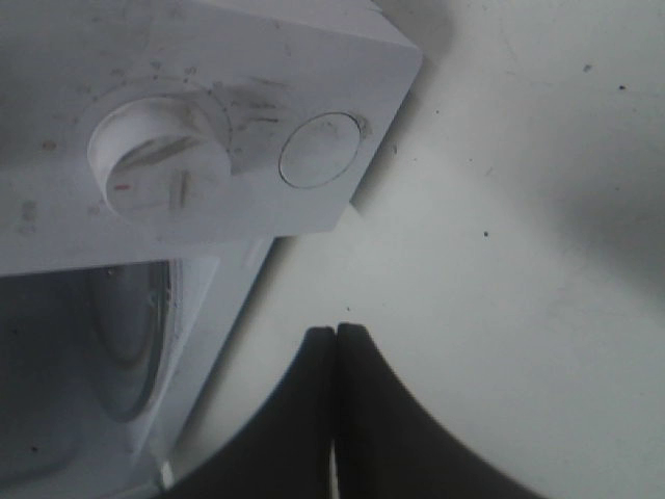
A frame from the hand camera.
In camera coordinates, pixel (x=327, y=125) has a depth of 7.5 inches.
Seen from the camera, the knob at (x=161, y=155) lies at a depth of 5.6 inches.
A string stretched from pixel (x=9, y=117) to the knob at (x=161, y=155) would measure 1.4 inches.
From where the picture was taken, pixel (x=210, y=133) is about 5.9 inches away.
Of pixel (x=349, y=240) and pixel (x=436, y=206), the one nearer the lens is pixel (x=436, y=206).
